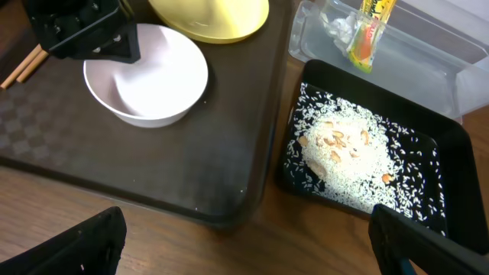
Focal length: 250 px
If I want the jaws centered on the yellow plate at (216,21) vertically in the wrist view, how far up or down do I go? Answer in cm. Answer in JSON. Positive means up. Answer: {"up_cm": 7.3}
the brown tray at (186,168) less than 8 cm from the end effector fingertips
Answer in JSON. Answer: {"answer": false}
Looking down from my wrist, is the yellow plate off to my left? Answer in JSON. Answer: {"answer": true}
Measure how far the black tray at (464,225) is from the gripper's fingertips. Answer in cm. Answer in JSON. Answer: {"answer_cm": 36.9}
